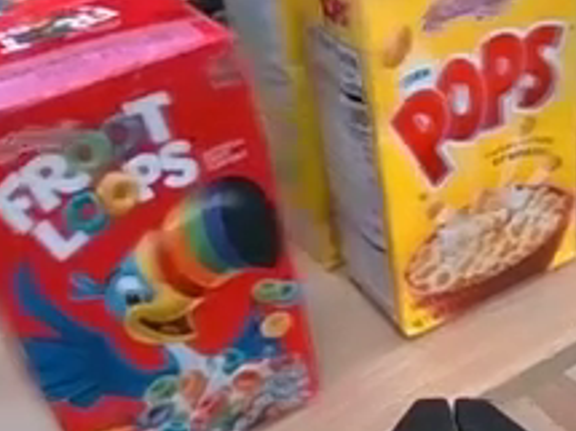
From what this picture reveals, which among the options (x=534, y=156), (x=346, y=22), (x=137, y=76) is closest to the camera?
(x=137, y=76)

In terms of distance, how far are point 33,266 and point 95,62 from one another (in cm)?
4.8

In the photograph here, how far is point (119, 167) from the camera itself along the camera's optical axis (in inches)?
7.89

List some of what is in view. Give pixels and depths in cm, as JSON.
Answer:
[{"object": "red box", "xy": [121, 285], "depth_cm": 21.5}]

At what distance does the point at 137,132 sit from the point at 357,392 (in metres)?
0.114

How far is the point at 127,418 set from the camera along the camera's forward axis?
233 mm

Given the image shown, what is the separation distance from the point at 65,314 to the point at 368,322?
0.113 meters

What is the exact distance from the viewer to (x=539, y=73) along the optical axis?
25.4 centimetres

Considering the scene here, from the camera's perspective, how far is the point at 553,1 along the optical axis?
0.244 meters

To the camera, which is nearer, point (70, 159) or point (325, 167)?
point (70, 159)

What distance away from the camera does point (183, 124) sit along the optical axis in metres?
0.202

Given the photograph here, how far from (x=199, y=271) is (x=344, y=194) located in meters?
0.071

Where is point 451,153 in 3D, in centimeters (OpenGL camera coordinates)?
(4.9, 1.8, -25.4)

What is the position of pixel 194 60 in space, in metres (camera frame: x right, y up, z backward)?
(-0.020, 0.034, -0.196)

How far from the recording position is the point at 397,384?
0.267 metres

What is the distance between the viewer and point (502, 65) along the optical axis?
247 millimetres

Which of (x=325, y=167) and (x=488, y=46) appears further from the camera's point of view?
(x=325, y=167)

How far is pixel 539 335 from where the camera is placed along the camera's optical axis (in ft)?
0.900
